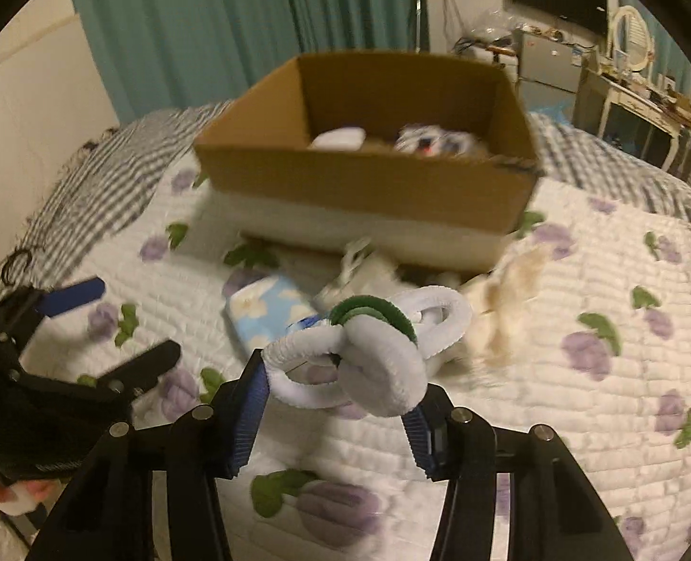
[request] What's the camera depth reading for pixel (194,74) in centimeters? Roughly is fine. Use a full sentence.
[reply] Along the camera's viewing axis, pixel (194,74) is 91 cm out.
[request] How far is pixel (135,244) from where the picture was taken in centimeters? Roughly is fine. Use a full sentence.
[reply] Measured from the camera, pixel (135,244) is 28 cm away.
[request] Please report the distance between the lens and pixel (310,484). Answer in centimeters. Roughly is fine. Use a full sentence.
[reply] Seen from the camera, pixel (310,484) lies at a depth of 14 cm.
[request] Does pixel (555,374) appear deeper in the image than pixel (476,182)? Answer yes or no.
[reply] Yes.
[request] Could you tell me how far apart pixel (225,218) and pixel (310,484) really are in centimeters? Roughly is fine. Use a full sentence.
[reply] The direct distance between pixel (225,218) and pixel (310,484) works out to 25 cm.
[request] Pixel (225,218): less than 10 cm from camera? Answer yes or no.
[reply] No.
